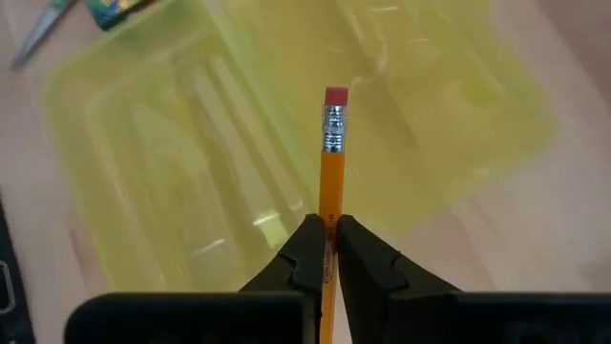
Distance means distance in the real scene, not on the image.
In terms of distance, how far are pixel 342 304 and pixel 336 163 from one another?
13.6 cm

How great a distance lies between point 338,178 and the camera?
10.2 centimetres

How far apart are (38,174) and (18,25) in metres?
0.163

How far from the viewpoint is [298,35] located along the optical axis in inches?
9.53

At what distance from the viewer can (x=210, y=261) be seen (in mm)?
227

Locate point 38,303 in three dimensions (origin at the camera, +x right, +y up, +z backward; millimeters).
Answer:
(-218, -106, -252)

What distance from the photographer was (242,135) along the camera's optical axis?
0.776 feet

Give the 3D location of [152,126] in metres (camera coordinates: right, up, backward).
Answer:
(-0.125, 0.039, -0.254)

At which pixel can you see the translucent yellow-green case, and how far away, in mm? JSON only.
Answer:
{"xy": [285, 143], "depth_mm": 230}

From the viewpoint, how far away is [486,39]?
8.50 inches

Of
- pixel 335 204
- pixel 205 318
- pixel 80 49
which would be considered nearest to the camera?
pixel 205 318

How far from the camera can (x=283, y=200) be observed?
8.78 inches

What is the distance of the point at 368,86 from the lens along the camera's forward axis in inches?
8.90

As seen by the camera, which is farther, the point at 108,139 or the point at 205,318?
the point at 108,139

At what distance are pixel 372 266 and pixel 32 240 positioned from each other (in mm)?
316

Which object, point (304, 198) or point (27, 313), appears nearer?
point (304, 198)

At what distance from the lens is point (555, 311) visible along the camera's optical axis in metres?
0.035

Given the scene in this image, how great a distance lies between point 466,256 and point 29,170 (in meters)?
0.363
